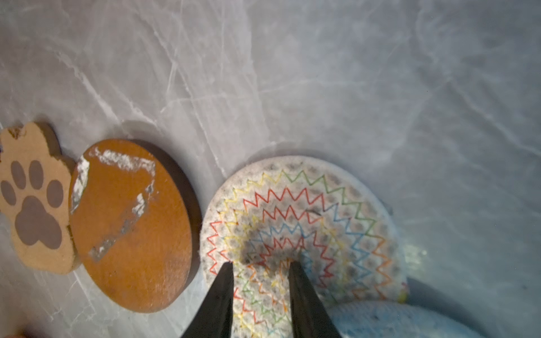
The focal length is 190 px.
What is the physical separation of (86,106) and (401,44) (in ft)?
0.646

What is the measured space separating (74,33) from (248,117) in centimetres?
14.6

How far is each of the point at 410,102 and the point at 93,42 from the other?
194mm

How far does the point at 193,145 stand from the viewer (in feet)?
0.374

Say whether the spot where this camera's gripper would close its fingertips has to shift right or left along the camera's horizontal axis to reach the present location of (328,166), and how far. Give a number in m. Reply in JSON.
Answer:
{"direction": "right", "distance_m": 0.030}

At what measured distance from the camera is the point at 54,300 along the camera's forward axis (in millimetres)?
180

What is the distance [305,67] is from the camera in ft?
0.297

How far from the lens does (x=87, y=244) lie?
0.449ft

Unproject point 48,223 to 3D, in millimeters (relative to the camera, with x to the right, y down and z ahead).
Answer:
(-179, 47, 158)

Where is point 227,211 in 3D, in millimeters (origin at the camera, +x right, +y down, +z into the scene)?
(-20, 25, 103)

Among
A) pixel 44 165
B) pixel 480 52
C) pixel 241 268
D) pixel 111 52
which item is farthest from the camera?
pixel 44 165

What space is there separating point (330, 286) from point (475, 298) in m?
0.057

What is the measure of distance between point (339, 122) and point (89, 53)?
0.173 metres

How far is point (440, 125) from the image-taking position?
0.077 meters

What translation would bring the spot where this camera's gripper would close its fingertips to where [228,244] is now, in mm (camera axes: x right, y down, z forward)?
(-19, -9, 10)

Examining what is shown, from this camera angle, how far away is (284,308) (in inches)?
3.90

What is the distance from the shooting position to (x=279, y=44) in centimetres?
9.3

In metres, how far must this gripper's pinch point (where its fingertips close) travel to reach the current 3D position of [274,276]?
0.009

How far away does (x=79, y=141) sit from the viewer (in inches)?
5.72

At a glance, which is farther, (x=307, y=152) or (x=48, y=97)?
(x=48, y=97)

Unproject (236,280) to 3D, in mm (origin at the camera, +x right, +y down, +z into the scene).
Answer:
(-15, 61, 106)

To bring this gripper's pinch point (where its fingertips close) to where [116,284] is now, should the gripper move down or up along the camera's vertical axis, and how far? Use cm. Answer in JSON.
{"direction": "down", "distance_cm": 2.9}

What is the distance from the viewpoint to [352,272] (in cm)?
8.7

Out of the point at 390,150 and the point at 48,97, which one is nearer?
the point at 390,150

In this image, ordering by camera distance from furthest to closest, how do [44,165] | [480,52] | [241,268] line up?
[44,165] → [241,268] → [480,52]

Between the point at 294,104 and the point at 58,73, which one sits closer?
the point at 294,104

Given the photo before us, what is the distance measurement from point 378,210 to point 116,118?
0.547 feet
